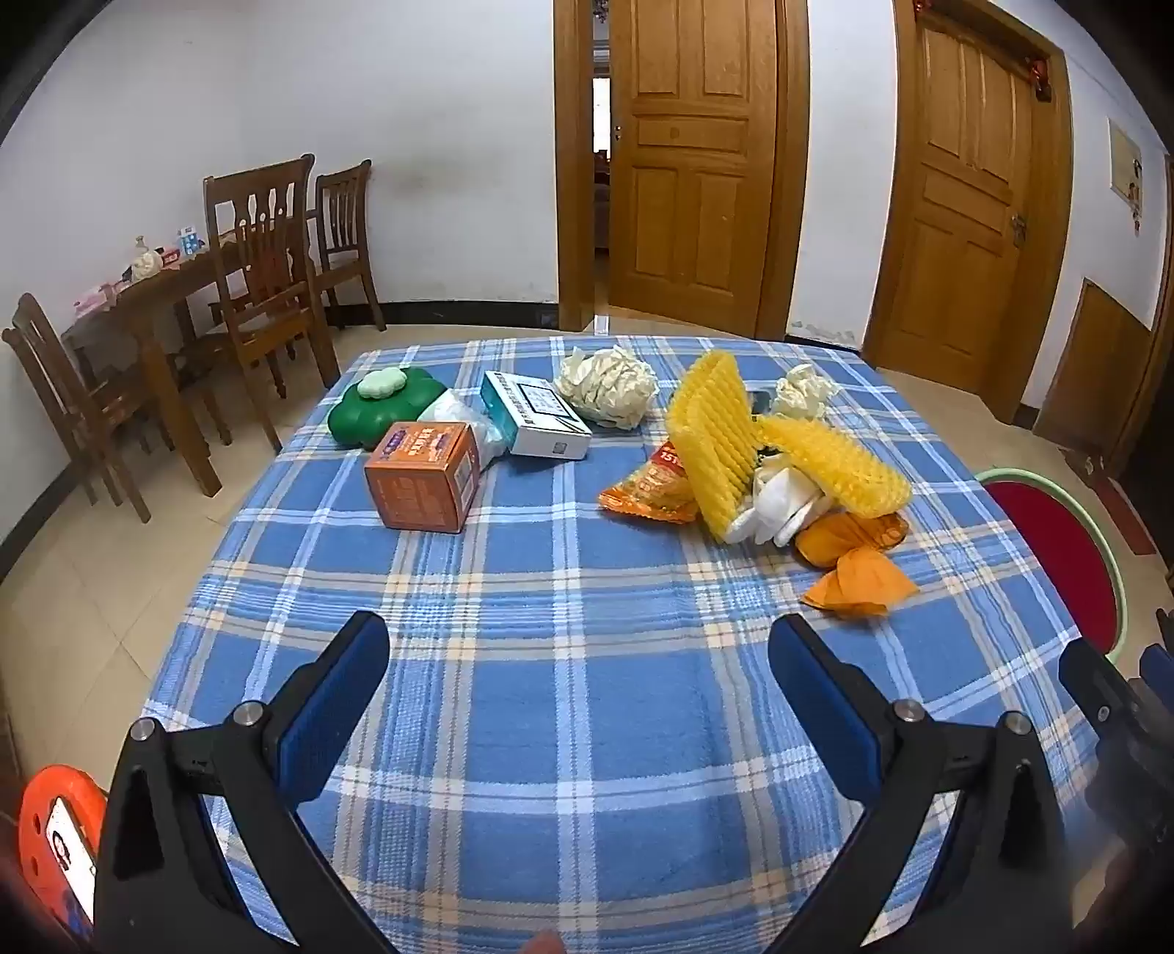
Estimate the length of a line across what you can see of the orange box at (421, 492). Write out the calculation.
Physical span ≈ 5.9 cm
Opposite edges: (421, 531), (423, 422)
Span in pixels = √((423 − 421)² + (531 − 422)²) = 109 px
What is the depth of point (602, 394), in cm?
28.6
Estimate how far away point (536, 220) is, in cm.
164.9
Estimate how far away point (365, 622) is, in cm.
9.4
